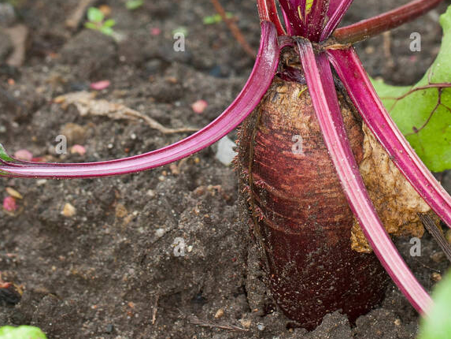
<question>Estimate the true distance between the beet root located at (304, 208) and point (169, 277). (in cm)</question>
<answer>roughly 7.4 cm</answer>
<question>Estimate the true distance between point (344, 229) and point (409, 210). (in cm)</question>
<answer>roughly 2.7 cm</answer>
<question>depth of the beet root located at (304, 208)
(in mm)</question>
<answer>The beet root located at (304, 208) sits about 523 mm away.</answer>
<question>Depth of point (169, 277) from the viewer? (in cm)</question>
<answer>55.5 cm or so.</answer>
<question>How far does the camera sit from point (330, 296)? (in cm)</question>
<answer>53.7 cm.</answer>
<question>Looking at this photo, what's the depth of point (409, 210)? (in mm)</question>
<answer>528 mm.</answer>
